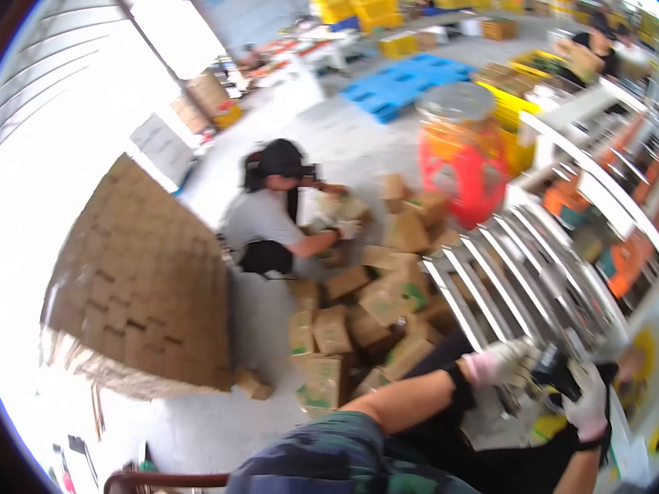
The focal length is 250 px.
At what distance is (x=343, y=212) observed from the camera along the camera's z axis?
55.18 inches

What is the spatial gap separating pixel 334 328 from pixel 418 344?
0.982 feet

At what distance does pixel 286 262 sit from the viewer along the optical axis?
1333mm

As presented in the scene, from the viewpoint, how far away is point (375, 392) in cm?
30.7

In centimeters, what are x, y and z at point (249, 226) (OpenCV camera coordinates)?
(-36.9, -9.3, 111.4)

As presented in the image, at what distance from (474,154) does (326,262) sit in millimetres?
867

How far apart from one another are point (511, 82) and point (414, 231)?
1.42 m

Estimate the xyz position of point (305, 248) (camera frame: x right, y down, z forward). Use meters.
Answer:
(-0.104, 0.007, 1.095)

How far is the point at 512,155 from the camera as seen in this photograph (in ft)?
3.59

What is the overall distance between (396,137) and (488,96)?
3.452 ft

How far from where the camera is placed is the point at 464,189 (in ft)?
3.13

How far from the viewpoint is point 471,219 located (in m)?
1.05

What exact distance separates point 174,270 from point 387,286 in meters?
1.06

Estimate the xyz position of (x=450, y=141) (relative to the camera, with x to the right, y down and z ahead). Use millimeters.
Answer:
(480, -427, 867)

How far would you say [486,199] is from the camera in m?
1.03

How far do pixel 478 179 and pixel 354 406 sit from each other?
1.04 m

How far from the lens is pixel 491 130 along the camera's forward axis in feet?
2.56

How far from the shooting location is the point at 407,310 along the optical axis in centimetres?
77.8
